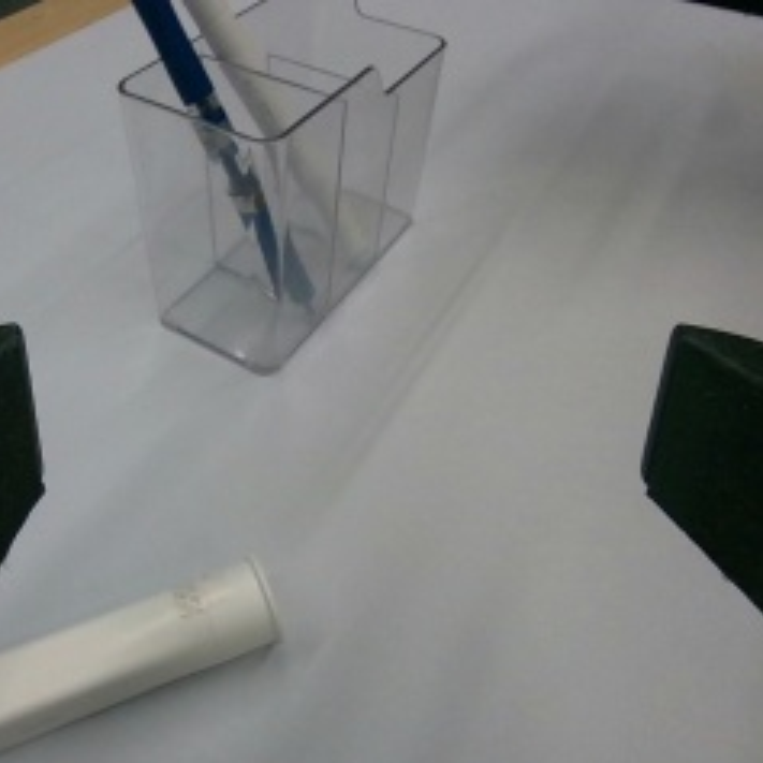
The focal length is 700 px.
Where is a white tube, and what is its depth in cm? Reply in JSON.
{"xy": [114, 655], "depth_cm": 18.3}
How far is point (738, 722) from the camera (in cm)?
19.3
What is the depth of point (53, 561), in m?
0.223
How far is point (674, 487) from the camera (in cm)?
8.8
